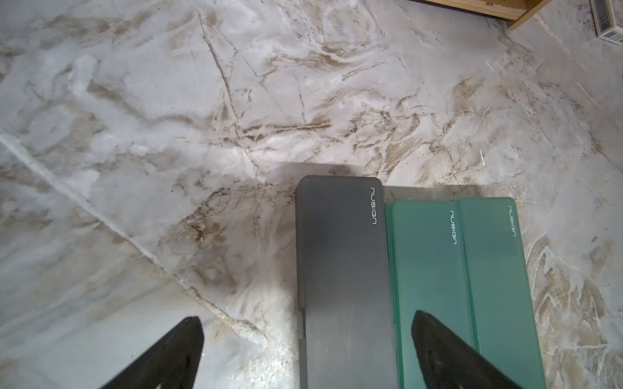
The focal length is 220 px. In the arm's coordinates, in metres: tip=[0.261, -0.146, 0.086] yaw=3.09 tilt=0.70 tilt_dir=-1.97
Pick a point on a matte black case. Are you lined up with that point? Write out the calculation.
Matte black case: pixel (347, 349)
Spot straight below the gripper: (280, 291)
Offset right in the picture ≈ 0.042 m
Offset up in the picture ≈ -0.034 m
Picture right, in the arm's axes = (cos(yaw), sin(yaw)) = (cos(3.09), sin(3.09)) = (-0.999, 0.052)
Picture up, in the arm's axes = (-sin(yaw), cos(yaw)) = (-0.052, -0.999)
Move = offset right * picture right + offset up * picture up = 0.042 * (-0.999, 0.052) + (-0.034) * (-0.052, -0.999) = (-0.040, 0.036) m
New position = tip + move = (0.261, -0.146) + (-0.040, 0.036) = (0.221, -0.110) m
Distance to move = sqrt((-0.040)^2 + 0.036^2) = 0.054 m
Lined up (within 0.02 m)? 0.054 >= 0.02, so no
